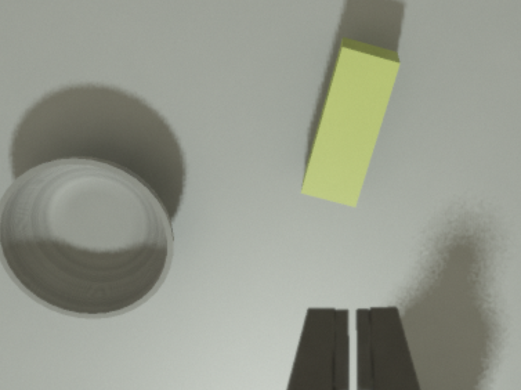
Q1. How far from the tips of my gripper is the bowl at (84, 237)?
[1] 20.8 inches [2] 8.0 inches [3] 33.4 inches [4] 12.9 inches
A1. [4] 12.9 inches

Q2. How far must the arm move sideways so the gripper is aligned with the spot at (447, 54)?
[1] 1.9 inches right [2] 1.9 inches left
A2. [1] 1.9 inches right

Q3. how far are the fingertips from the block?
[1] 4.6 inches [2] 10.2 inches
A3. [2] 10.2 inches

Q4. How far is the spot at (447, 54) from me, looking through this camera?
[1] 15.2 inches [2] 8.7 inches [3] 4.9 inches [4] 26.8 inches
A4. [1] 15.2 inches

